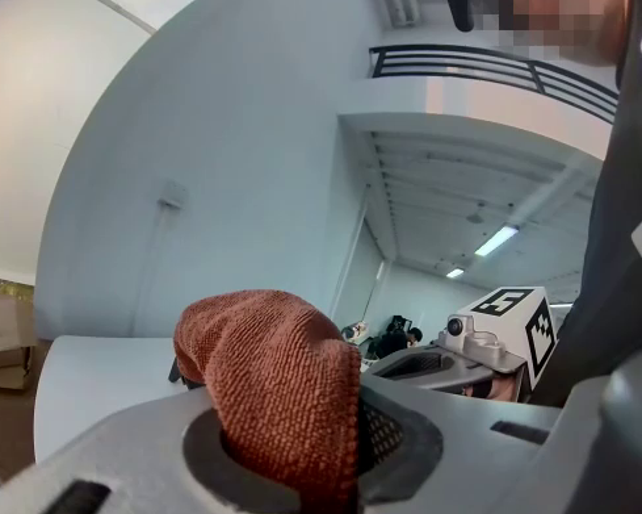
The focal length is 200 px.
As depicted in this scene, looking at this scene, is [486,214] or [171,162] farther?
[486,214]

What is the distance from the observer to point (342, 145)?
61.98 inches

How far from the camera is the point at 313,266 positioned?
160.8cm

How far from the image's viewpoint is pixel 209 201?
0.704 metres

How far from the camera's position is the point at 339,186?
171.6 cm

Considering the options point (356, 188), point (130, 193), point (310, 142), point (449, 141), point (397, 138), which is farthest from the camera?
point (356, 188)

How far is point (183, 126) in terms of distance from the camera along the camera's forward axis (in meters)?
0.528

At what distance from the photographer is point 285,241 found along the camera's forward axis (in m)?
1.208

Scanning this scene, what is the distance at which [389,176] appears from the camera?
2.414 metres

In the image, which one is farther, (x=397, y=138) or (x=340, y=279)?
(x=340, y=279)

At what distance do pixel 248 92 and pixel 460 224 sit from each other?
3132 mm

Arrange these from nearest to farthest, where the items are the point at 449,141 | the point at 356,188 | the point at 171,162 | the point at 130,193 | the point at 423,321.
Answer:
the point at 130,193 → the point at 171,162 → the point at 449,141 → the point at 356,188 → the point at 423,321

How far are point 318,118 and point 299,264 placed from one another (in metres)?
1.018

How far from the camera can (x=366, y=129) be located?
1429mm

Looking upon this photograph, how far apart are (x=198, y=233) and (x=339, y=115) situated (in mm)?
1353

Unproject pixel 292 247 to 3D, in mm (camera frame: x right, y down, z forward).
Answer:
(-189, -62, 1287)

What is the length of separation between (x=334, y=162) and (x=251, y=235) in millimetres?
977

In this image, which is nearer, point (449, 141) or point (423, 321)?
point (449, 141)

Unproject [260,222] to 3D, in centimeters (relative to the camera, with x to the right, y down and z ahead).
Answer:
(-30.8, -17.9, 98.6)

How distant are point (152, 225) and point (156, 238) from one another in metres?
0.048

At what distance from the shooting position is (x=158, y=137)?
1.527ft

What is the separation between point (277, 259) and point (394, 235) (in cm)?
351.3

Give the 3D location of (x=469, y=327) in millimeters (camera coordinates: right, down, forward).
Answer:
(134, 61, 150)
